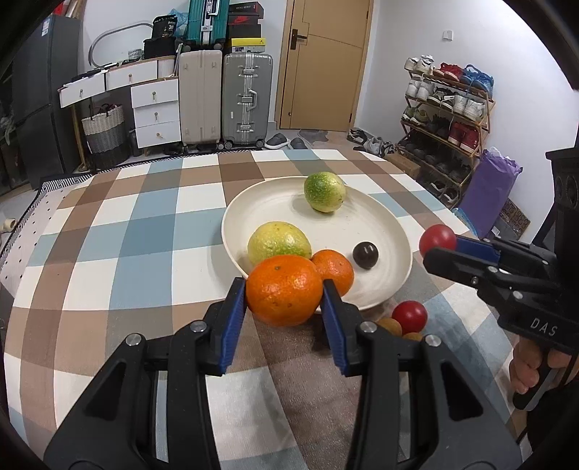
Tell me: the shoe rack or the dark round fruit, which is nearer the camera? dark round fruit
Identify whichever of the cream plate and the checked table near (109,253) lies farther from the camera. cream plate
1 centimetre of clearance, enough for the dark round fruit? Write 1 for yes and 0 for no. 0
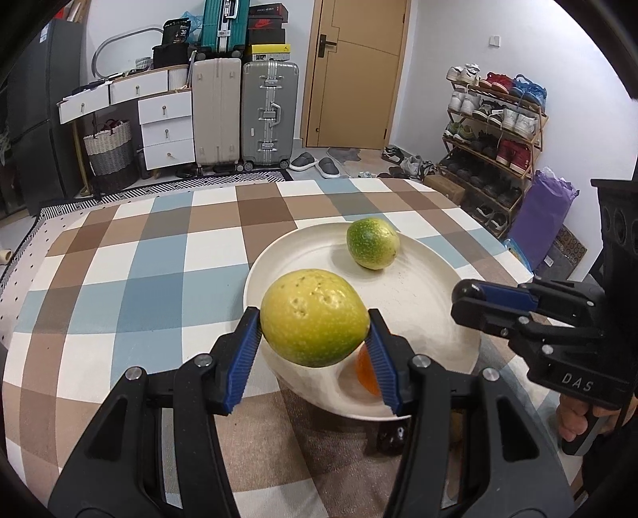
3 centimetres of clearance, enough for the green fruit? Write 1 for yes and 0 for no. 0
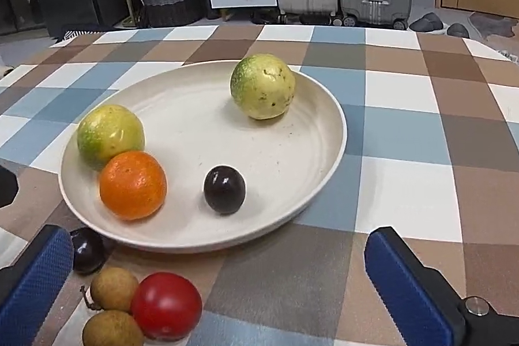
1 centimetre of clearance, enough for the dark plum? Write 1 for yes and 0 for no. 0
